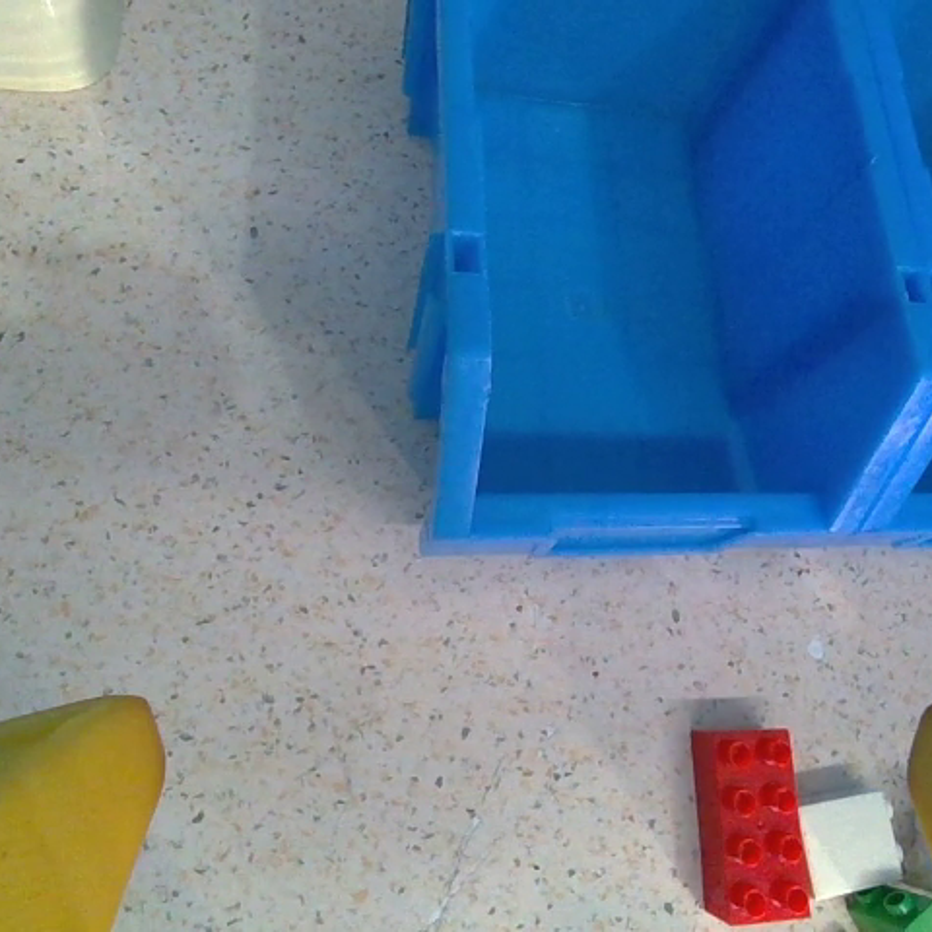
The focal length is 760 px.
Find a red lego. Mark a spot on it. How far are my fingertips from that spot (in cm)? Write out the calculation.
Where the fingertips would meet: at (532, 742), depth ~ 9.3 cm
Red lego: at (752, 855), depth ~ 26.2 cm
Forward = object depth - fingertip depth = 26.2 - 9.3 = 16.9 cm
Right of the fingertips ~ 7.9 cm
Down from the fingertips ~ 10.2 cm
Straight-line distance = sqrt(forward**2 + right**2 + down**2) = sqrt(16.9**2 + 7.9**2 + 10.2**2) = 21.3 cm
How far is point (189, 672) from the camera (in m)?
0.257
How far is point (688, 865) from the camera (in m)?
0.276
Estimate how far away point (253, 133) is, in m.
0.324
